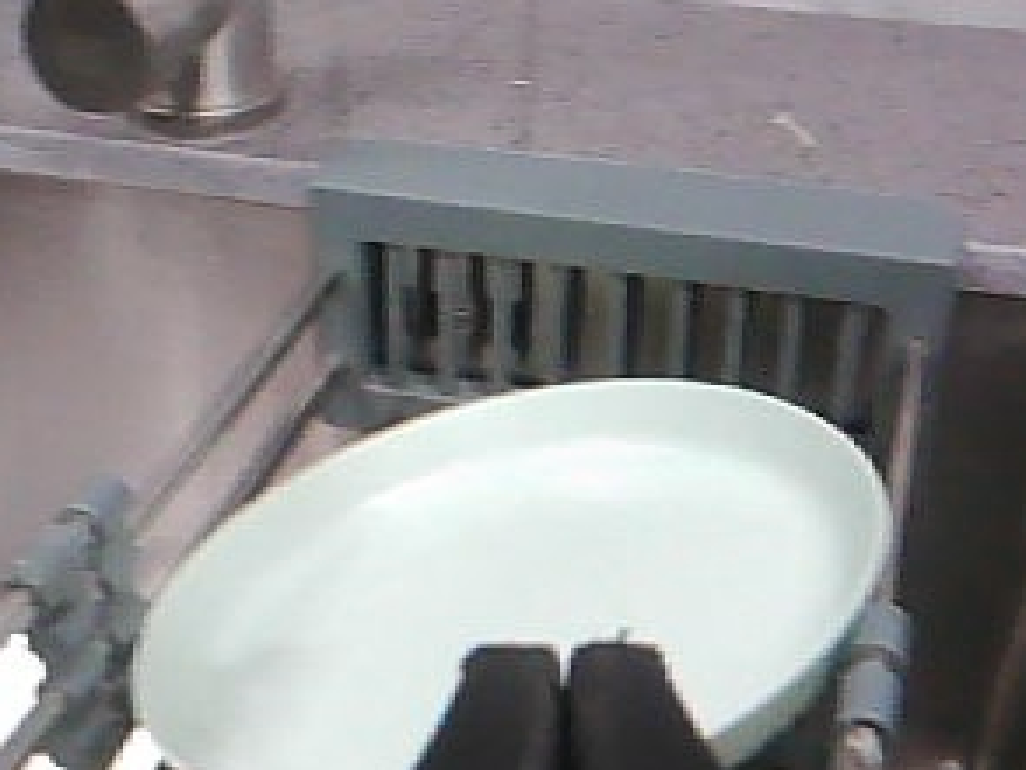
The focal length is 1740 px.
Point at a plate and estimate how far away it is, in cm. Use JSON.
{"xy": [705, 523], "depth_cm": 45.5}
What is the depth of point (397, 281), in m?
0.536
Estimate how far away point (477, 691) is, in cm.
10.7
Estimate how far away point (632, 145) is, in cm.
55.5
